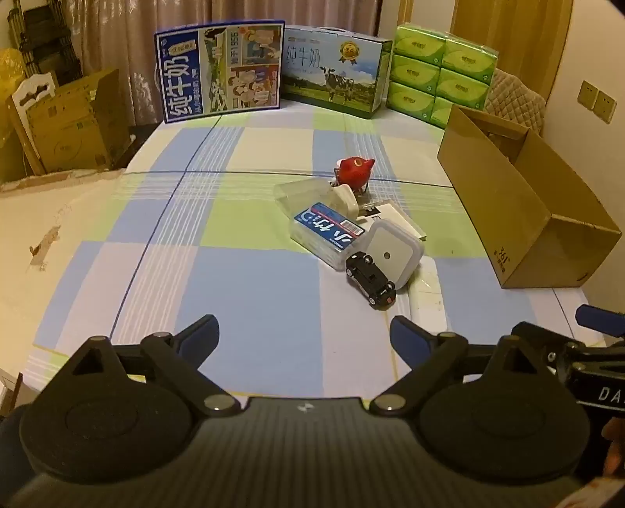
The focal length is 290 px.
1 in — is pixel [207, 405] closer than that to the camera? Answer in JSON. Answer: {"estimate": false}
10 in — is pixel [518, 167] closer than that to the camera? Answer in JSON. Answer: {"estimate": false}
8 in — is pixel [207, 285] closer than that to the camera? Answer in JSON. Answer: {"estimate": false}
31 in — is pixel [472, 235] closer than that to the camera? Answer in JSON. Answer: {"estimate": true}
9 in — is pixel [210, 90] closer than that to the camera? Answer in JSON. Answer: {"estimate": false}
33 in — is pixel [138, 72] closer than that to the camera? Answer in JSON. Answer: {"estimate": false}
